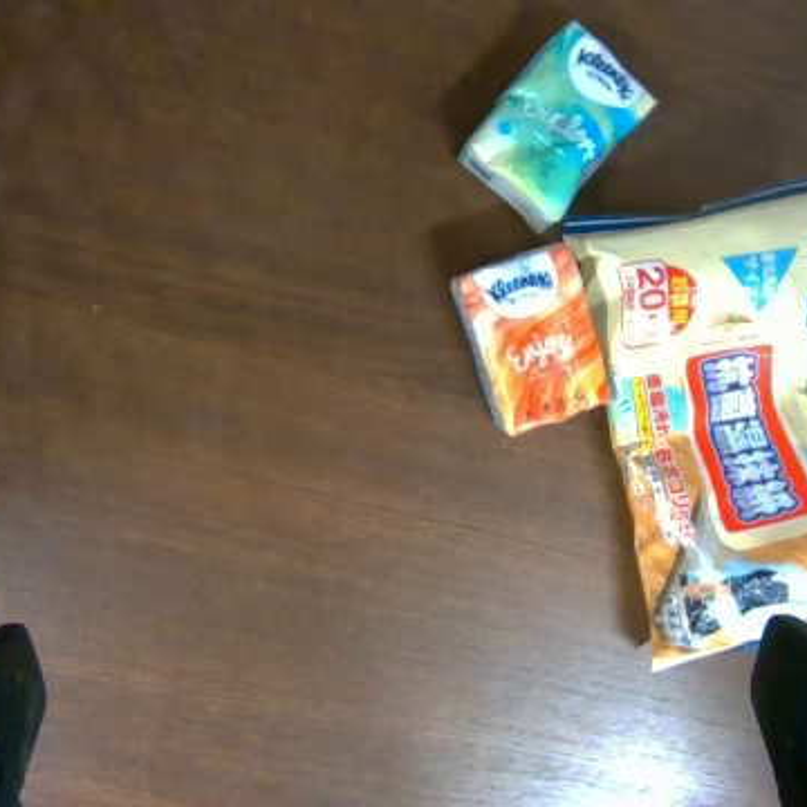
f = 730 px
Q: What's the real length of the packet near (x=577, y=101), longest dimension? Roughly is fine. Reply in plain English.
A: My estimate is 3 inches.
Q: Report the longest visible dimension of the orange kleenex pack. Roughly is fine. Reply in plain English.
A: I'd guess 3 inches.
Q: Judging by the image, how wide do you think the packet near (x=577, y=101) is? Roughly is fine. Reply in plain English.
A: It measures about 2 inches.
